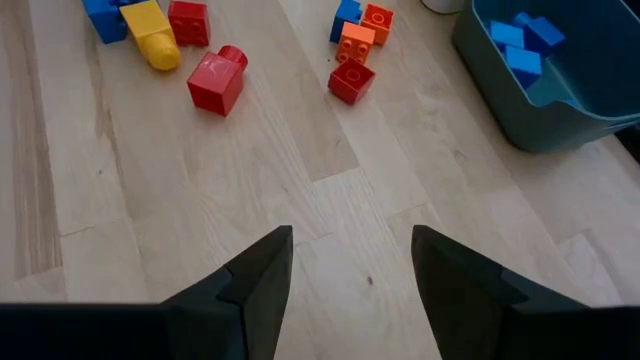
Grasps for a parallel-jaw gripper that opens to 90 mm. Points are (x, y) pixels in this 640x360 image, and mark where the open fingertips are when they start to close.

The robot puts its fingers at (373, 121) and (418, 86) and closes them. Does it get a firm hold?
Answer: No

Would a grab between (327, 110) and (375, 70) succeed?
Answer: Yes

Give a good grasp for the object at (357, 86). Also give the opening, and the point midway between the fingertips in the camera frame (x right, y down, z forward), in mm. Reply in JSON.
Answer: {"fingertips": [[327, 70], [371, 102]], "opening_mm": 55, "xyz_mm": [27, -94, 317]}

